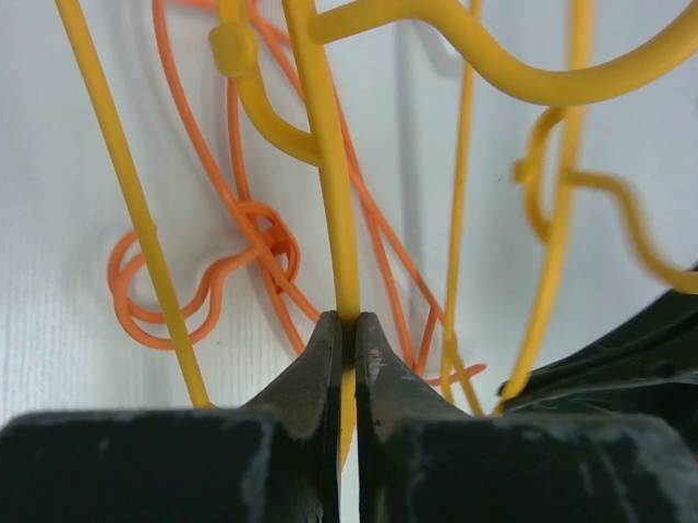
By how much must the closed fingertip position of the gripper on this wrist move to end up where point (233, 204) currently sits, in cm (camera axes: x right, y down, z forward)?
(-7.1, -5.4, 14.0)

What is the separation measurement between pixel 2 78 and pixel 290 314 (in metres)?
0.215

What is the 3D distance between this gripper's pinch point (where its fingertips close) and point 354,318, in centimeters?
1.7

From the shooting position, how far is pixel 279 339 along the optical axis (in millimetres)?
328

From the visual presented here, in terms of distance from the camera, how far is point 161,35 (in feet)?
0.921

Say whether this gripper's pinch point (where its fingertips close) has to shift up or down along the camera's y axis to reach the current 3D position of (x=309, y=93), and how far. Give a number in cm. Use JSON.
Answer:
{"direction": "up", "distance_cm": 5.8}

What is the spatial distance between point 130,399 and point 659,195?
58.6 centimetres

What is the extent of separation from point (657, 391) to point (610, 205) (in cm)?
33.6

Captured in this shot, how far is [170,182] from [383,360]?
0.241 meters

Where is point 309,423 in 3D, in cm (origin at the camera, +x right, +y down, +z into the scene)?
(-0.6, 2.4, 6.9)

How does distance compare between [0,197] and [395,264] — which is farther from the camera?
[395,264]

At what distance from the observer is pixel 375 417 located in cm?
7.2

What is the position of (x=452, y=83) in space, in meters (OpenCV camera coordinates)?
(0.089, -0.155, 0.406)

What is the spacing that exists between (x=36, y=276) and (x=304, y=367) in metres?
0.235

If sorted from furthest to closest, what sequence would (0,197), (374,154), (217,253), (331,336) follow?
(374,154), (217,253), (0,197), (331,336)

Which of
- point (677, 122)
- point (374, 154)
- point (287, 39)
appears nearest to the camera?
point (287, 39)

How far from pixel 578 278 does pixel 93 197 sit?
1.431 ft

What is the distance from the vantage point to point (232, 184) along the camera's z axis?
31.5 centimetres

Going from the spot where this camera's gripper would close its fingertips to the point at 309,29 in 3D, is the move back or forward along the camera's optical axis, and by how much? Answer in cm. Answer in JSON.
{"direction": "back", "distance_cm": 4.5}

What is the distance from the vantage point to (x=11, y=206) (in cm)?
26.0

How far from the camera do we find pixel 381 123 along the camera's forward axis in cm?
37.1

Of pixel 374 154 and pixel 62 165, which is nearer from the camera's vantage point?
pixel 62 165

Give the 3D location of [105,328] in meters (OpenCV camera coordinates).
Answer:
(-0.144, 0.040, 0.280)

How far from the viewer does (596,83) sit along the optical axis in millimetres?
88

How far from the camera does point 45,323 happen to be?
265mm

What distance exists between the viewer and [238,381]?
0.314 meters

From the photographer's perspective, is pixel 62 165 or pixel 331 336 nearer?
pixel 331 336
